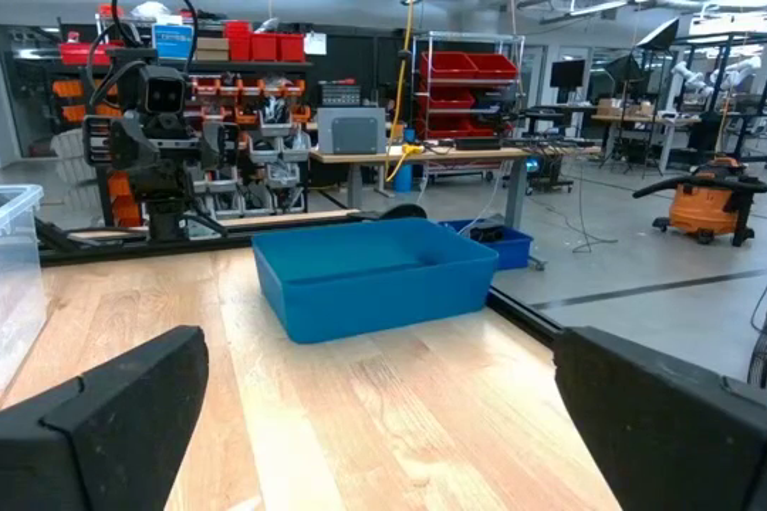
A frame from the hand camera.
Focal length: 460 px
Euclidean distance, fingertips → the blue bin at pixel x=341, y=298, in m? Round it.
Estimated at 0.34 meters.
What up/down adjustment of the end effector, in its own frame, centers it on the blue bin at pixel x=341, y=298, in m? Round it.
It's 0.14 meters down.
